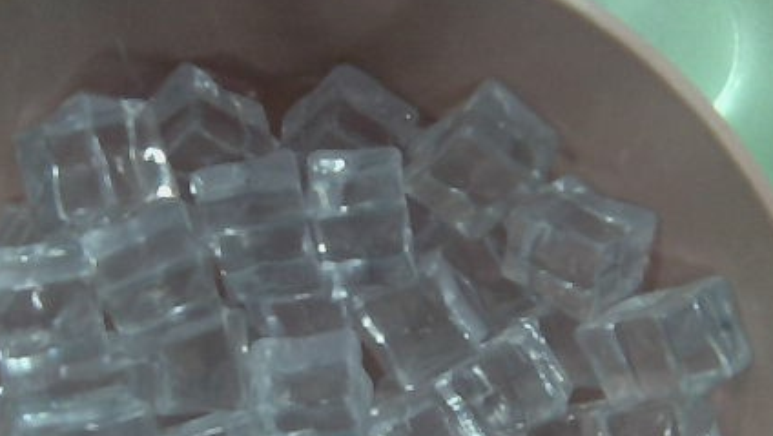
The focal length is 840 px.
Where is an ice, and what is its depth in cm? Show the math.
Pixel: (577, 241)
Edge pixels: (507, 217), (643, 277)
Span in pixels = sqrt((643 - 507)^2 + (277 - 217)^2) = 149 px
Real span ≈ 3.2 cm
Distance = focal length * real span / span in pixels = 840 * 3.2 / 149 = 18.0 cm
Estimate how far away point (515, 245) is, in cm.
18.4
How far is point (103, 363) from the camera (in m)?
0.166
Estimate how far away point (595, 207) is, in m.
0.180
